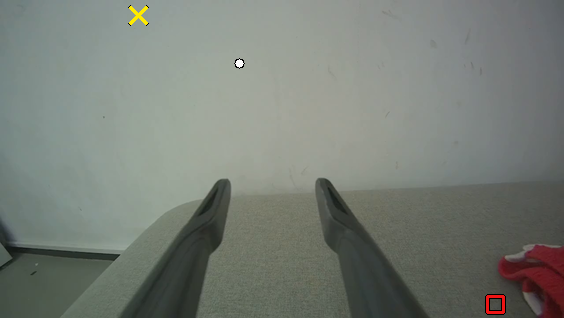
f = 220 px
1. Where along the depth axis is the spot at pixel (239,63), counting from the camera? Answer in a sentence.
The distance between the camera and the spot at pixel (239,63) comes out to 483 mm.
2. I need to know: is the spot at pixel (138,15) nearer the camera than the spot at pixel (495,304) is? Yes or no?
No
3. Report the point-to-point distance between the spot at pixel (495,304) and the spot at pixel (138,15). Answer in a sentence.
The direct distance between the spot at pixel (495,304) and the spot at pixel (138,15) works out to 744 mm.
